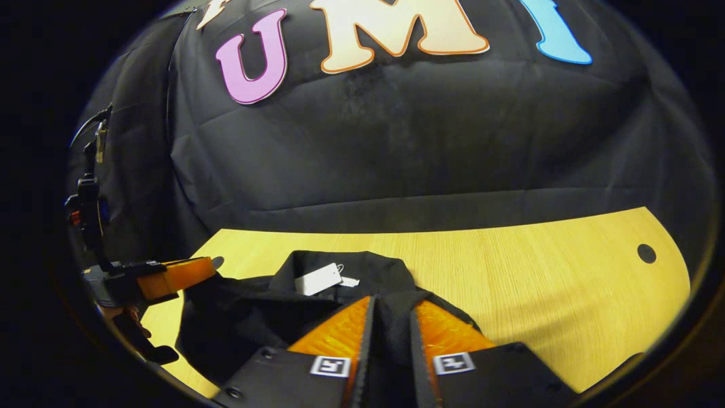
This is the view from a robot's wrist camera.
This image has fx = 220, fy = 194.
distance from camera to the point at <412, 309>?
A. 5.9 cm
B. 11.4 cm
B
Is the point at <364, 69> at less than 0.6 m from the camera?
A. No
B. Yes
B
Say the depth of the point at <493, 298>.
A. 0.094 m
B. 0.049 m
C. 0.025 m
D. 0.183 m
D
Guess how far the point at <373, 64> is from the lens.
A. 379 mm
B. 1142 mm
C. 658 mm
A
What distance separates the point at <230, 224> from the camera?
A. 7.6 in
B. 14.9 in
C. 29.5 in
C
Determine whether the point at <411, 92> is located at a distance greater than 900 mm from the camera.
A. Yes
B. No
B
